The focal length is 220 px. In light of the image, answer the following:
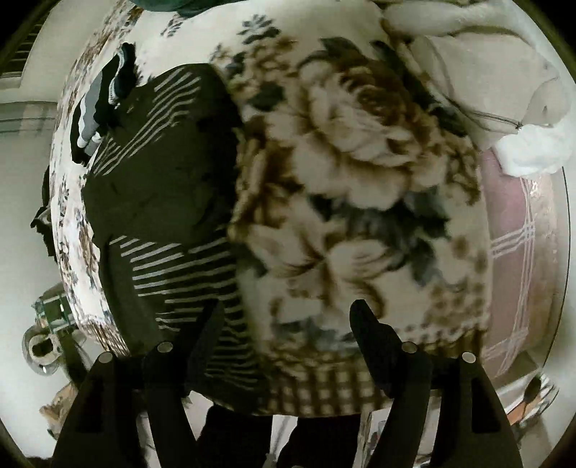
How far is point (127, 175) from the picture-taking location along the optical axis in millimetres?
333

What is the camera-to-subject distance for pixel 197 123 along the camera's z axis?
0.27 meters

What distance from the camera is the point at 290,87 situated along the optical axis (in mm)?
244

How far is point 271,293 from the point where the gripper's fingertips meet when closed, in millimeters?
170

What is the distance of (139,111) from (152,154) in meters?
0.13

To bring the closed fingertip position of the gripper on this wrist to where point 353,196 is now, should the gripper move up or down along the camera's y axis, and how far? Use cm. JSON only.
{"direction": "up", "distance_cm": 9.4}

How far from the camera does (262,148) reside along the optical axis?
0.902ft

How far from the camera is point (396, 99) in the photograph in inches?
7.89

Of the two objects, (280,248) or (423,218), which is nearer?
(423,218)

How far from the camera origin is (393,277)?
9.58 inches

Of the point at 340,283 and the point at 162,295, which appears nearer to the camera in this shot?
the point at 340,283

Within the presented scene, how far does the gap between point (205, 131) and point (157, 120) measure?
4.46 inches

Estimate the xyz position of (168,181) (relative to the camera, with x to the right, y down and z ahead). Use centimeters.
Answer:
(-17.4, -9.5, 29.0)

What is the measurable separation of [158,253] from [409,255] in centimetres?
36.4

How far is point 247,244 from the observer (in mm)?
293

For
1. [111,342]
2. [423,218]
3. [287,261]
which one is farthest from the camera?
[111,342]

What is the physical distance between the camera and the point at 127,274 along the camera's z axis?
375 mm

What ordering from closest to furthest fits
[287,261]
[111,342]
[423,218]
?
[423,218] < [287,261] < [111,342]

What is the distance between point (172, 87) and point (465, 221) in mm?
478

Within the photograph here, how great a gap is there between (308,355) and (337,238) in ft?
0.58

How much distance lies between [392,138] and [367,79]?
0.289 ft

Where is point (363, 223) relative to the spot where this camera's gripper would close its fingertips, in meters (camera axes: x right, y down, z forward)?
(0.090, -0.062, 0.118)

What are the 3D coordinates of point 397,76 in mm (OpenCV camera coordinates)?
(139, -209, 187)

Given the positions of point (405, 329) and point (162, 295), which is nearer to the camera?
point (405, 329)

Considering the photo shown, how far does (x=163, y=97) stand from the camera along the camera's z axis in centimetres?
27.8

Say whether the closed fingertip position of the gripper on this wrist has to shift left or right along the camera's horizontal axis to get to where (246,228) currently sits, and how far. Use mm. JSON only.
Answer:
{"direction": "left", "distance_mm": 52}

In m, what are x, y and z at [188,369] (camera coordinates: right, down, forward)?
(-0.035, 0.045, 0.067)
